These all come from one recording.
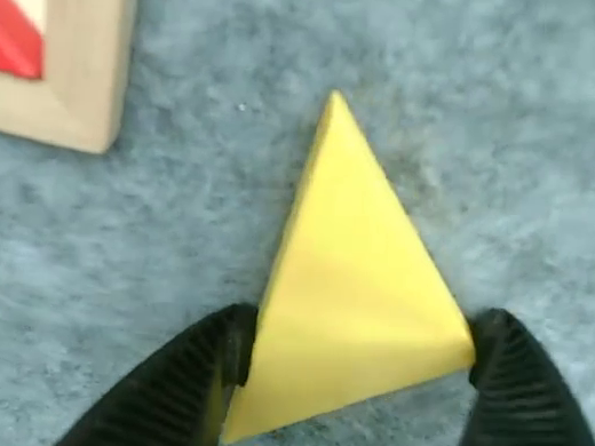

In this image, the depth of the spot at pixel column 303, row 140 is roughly 9.2 cm.
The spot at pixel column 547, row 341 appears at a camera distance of 12.1 cm.
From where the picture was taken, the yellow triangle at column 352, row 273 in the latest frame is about 9.8 cm away.
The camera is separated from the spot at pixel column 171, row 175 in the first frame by 9.8 cm.
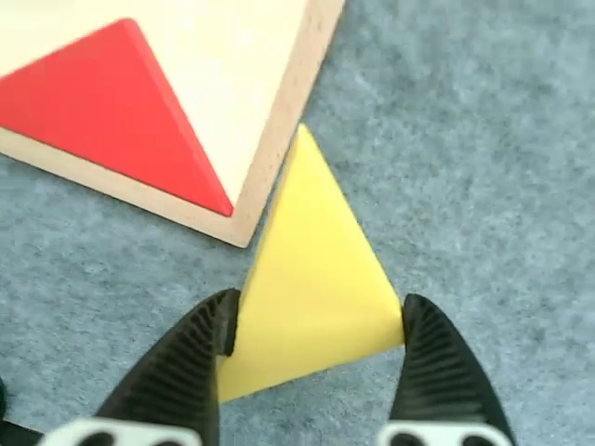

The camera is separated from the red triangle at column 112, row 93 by 13.7 cm.
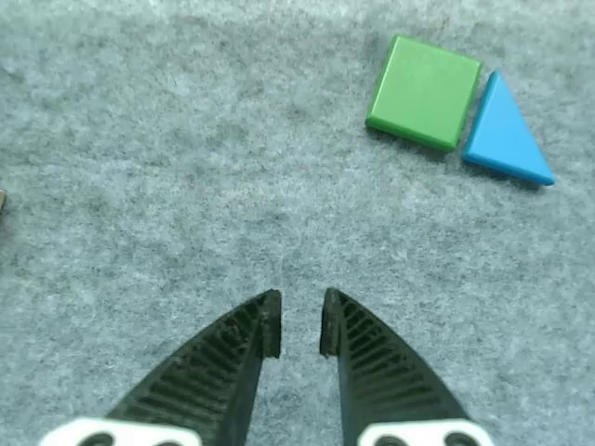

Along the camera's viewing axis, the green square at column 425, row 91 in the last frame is 16.0 cm out.
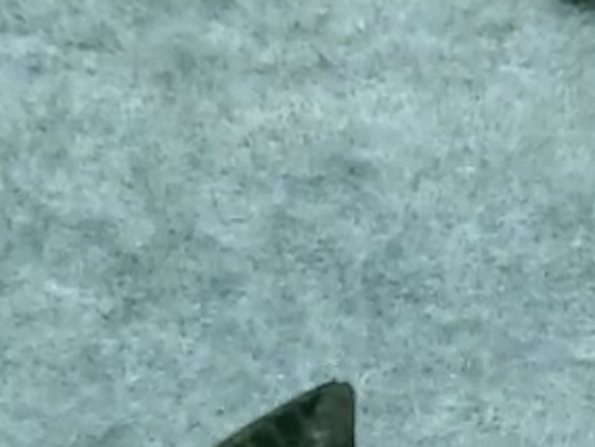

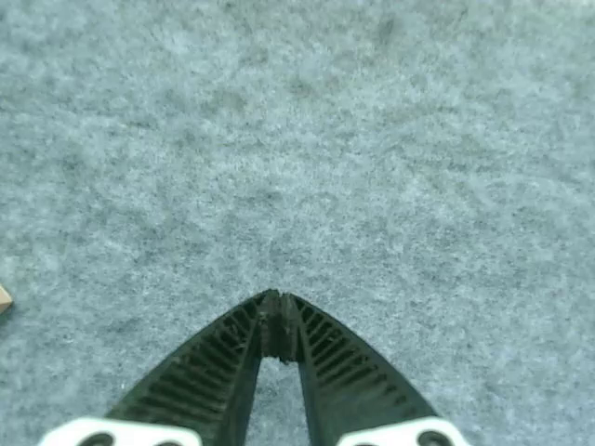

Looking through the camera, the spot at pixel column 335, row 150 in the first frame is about 8.8 cm away.
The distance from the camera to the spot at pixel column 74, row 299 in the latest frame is 14.4 cm.
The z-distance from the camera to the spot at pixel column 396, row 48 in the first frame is 8.2 cm.
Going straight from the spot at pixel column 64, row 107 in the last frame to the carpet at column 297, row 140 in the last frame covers 8.4 cm.
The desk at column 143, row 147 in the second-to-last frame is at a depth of 17.7 cm.
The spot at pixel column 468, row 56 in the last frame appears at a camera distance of 15.9 cm.
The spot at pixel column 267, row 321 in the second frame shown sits 11.6 cm from the camera.
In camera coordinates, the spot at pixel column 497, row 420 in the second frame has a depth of 7.8 cm.
